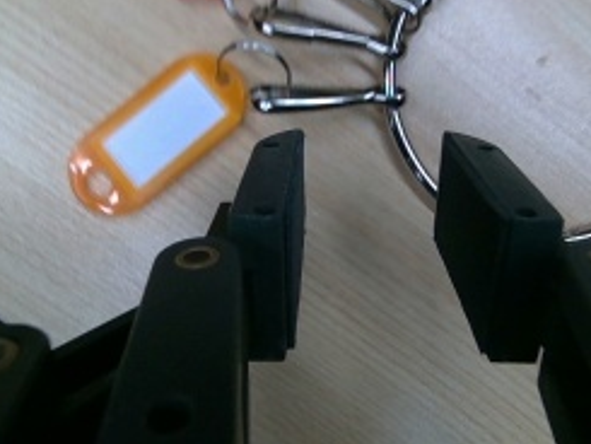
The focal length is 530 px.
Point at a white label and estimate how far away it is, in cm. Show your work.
Location: (182, 114)
Edge pixels: (121, 165), (209, 90)
Size in pixels = √((209 − 121)² + (165 − 90)²) = 116 px
Actual size ≈ 2.7 cm
Depth = focal length × actual size ÷ size in pixels = 530 × 2.7 ÷ 116 = 12.3 cm
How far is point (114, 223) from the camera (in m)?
0.13
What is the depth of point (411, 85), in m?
0.14
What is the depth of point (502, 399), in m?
0.14
